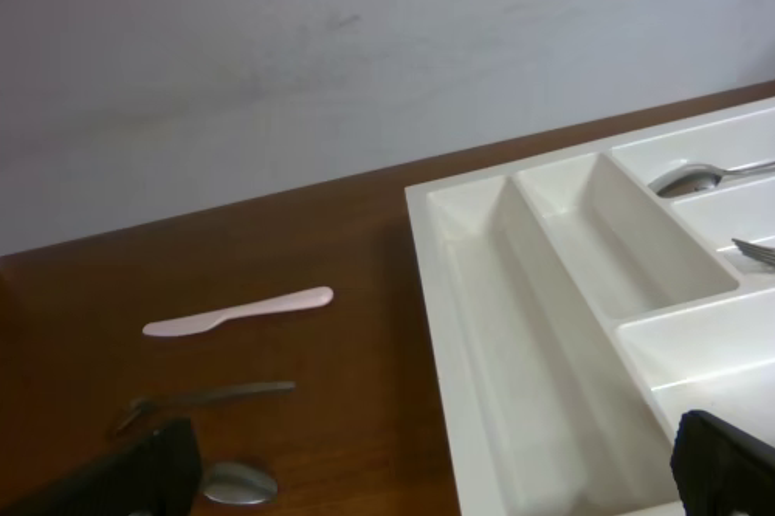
Question: fingers to the spoon at [237, 485] how far
Answer: 0.234 m

